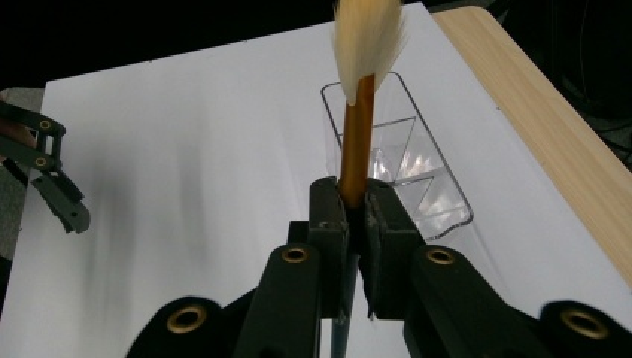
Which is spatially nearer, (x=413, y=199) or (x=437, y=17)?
(x=413, y=199)

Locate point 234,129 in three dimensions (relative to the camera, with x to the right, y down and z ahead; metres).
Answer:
(-0.089, -0.055, 0.357)

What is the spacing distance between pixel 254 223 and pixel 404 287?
0.239 meters

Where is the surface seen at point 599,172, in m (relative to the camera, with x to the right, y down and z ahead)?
(0.305, -0.007, 0.345)

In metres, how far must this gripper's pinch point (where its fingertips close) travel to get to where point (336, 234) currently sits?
0.036

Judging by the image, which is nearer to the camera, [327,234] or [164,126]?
[327,234]

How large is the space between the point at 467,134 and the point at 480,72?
0.427 ft

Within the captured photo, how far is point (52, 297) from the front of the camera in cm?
27.6

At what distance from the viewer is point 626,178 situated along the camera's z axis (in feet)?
1.120

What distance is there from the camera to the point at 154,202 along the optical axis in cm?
31.7

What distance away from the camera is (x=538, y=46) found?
1286mm

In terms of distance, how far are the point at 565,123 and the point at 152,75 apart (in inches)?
19.66

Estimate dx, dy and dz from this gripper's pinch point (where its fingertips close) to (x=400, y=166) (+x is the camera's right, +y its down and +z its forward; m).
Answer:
(0.064, -0.017, 0.167)

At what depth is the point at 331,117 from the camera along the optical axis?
229mm

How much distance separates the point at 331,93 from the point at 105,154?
0.262 metres

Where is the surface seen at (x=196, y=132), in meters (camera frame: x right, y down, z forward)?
(-0.132, -0.052, 0.357)

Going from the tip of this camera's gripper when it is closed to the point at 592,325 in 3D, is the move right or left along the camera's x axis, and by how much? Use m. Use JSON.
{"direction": "right", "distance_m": 0.037}

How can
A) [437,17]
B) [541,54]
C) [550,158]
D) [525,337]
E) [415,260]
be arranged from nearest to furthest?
[525,337] → [415,260] → [550,158] → [437,17] → [541,54]

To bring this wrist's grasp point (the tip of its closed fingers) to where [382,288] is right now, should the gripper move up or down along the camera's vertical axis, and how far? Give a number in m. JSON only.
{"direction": "down", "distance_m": 0.020}

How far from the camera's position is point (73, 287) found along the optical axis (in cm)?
28.0

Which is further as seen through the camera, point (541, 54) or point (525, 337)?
point (541, 54)

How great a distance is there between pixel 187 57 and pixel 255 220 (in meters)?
0.248

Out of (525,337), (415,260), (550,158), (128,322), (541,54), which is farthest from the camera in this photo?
(541,54)

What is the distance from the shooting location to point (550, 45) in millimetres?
1157

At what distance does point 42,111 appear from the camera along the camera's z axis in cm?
37.6

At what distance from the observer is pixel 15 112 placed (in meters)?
0.205

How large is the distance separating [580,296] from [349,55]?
0.297m
